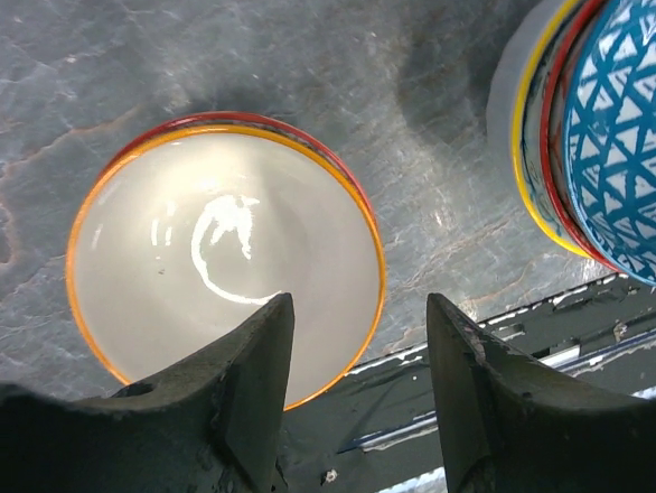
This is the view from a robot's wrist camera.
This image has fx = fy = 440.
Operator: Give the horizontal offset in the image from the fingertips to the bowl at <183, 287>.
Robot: 2.9 inches to the left, approximately.
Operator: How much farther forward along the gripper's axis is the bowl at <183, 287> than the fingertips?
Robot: Approximately 0.9 inches.
